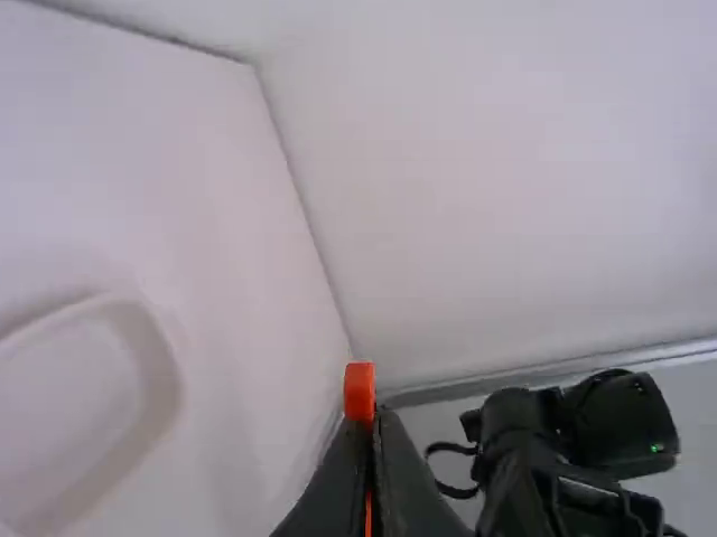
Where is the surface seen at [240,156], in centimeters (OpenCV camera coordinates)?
(-21.7, -19.9, 74.2)

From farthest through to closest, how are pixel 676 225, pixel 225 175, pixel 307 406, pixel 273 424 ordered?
pixel 676 225 → pixel 307 406 → pixel 225 175 → pixel 273 424

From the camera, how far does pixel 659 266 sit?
850mm

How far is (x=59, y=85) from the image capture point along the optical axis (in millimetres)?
424

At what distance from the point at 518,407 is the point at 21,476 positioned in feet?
1.189

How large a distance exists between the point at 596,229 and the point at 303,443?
676mm

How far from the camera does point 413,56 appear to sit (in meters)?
0.818

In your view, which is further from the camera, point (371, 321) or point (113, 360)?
point (371, 321)

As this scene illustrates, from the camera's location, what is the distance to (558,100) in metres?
0.793

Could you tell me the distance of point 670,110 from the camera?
76.5 cm

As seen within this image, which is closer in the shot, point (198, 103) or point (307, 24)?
point (198, 103)

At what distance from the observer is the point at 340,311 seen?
3.324 ft

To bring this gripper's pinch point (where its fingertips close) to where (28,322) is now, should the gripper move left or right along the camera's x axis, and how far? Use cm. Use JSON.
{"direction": "left", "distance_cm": 26.5}

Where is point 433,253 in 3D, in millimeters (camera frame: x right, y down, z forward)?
(137, -41, 932)

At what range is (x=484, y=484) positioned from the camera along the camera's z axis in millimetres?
270

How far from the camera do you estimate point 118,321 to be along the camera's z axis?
1.320 feet

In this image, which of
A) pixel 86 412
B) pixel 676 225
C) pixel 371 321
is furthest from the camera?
pixel 371 321

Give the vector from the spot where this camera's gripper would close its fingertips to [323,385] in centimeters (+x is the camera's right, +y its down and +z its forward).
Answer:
(-8.7, 18.2, 74.4)

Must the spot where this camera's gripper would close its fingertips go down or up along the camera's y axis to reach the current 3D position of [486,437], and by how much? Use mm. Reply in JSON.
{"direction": "down", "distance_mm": 82}

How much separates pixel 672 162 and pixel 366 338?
70.2cm

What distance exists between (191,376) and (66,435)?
0.156 meters

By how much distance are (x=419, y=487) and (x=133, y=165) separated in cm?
53.3

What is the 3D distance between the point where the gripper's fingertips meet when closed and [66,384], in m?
0.366

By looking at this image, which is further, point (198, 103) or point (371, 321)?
point (371, 321)

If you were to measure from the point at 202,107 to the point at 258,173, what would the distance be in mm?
154

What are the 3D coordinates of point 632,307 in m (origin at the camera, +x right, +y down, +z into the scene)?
(0.539, 0.070, 0.885)

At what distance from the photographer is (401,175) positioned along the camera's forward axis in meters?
0.894
